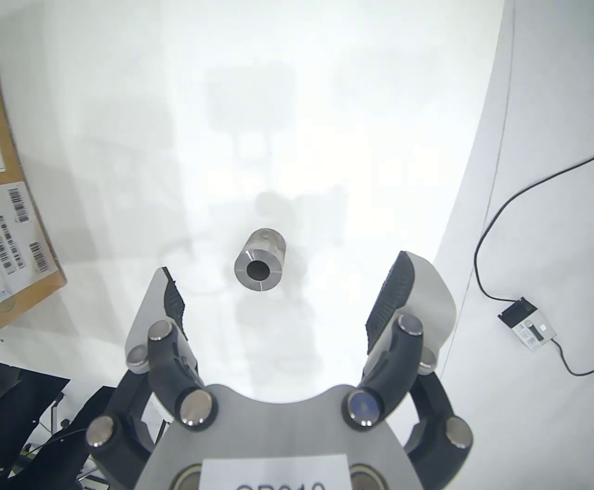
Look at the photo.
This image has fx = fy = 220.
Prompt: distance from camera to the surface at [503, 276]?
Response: Approx. 31.4in.

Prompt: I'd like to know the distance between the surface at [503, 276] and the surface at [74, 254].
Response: Approx. 46.9in.

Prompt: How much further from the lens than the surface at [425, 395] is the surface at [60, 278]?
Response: Approx. 6.6in.

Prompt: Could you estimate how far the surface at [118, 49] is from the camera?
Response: Approx. 6.1in.

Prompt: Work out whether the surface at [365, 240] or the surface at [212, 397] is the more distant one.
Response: The surface at [365, 240].

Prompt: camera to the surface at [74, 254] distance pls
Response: Approx. 9.2in.

